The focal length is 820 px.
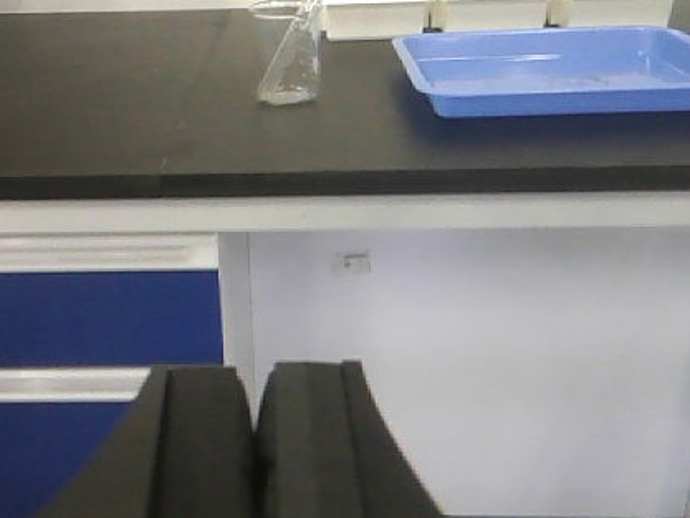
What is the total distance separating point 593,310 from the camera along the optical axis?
1.180 meters

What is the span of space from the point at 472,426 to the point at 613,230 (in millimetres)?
357

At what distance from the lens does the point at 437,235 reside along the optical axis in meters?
1.120

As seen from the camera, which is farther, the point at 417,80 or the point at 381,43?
the point at 381,43

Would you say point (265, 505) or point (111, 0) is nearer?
point (265, 505)

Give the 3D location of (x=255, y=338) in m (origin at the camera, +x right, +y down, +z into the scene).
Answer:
(-0.130, 0.116, 1.180)

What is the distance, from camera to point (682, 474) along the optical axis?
1.315 meters

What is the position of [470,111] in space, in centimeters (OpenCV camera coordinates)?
(11.8, -14.0, 78.2)

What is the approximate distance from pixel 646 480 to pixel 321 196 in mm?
871

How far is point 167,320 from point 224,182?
0.162m

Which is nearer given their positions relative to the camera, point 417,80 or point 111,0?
point 417,80

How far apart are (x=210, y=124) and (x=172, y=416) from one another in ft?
2.318

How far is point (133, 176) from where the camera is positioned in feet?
2.219

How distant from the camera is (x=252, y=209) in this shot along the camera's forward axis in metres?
0.700

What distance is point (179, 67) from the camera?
3.220 feet

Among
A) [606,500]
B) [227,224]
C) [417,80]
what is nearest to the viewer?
[227,224]

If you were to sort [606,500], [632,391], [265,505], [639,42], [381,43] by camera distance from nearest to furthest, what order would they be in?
1. [265,505]
2. [639,42]
3. [381,43]
4. [632,391]
5. [606,500]

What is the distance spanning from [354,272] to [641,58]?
17.40 inches

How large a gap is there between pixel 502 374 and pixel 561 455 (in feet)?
0.577

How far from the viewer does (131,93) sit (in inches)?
34.70

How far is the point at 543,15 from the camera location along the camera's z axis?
1.084 m

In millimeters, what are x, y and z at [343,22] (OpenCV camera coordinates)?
(-2, -317, 1080)

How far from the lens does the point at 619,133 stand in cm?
75.1
